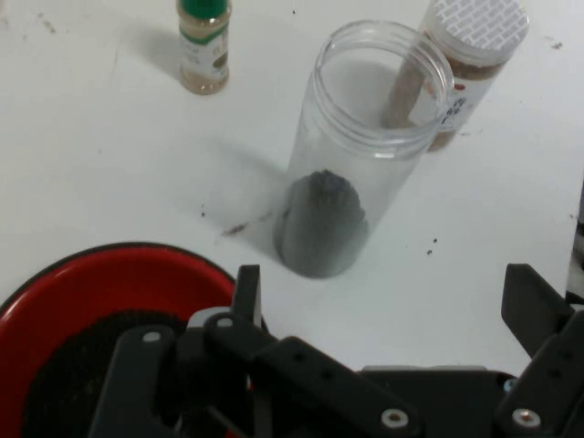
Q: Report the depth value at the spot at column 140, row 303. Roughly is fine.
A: 34 cm.
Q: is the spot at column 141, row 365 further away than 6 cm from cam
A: Yes.
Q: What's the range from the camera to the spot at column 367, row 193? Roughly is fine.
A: 28 cm.
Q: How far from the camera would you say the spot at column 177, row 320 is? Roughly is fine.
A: 34 cm.
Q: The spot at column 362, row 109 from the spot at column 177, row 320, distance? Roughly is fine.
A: 18 cm.
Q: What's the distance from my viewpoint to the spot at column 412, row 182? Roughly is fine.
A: 43 cm.
